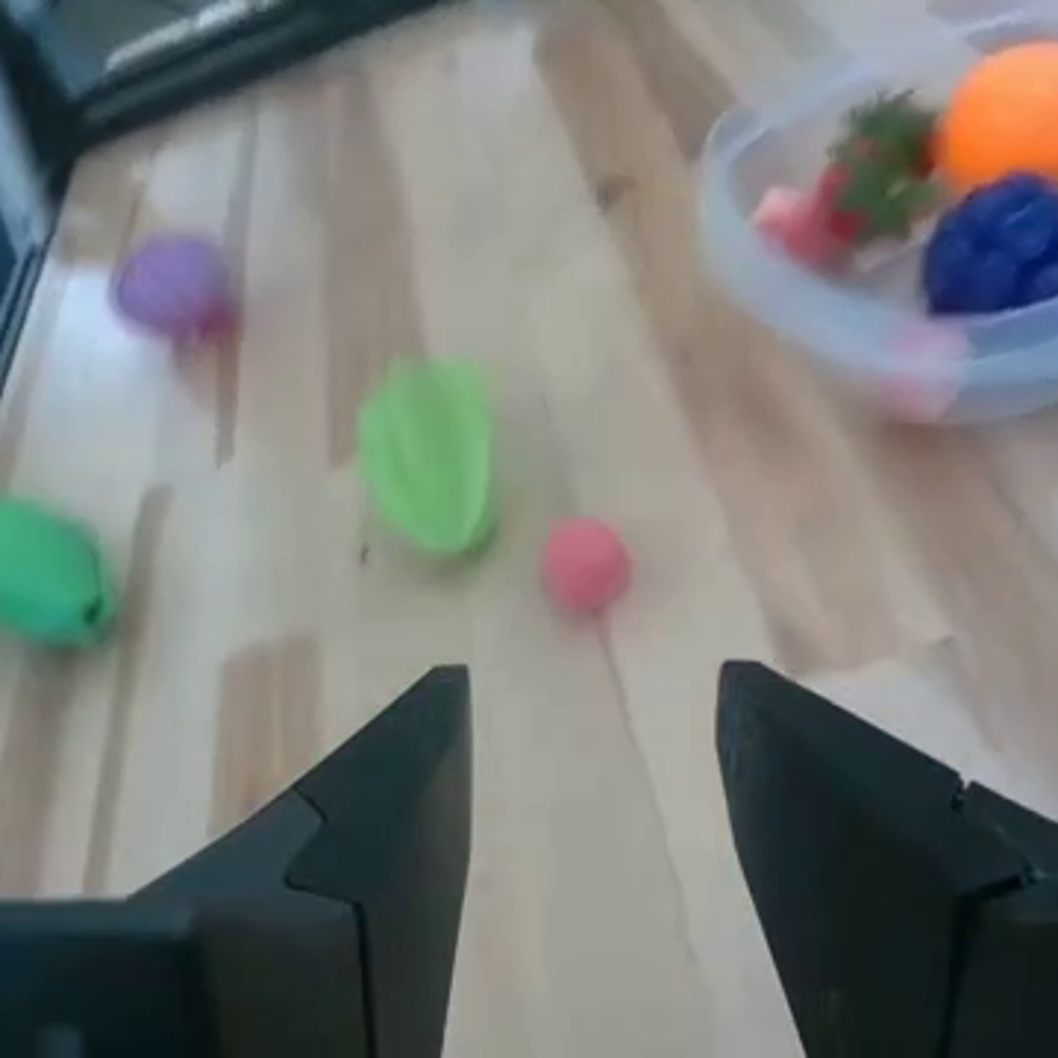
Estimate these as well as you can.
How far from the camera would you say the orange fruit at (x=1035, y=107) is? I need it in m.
Roughly 0.306 m.
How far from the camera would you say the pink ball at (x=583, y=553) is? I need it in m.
Roughly 0.287 m.
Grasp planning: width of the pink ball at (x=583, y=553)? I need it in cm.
2.6 cm or so.
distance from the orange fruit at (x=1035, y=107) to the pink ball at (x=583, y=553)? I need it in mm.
Just about 208 mm.
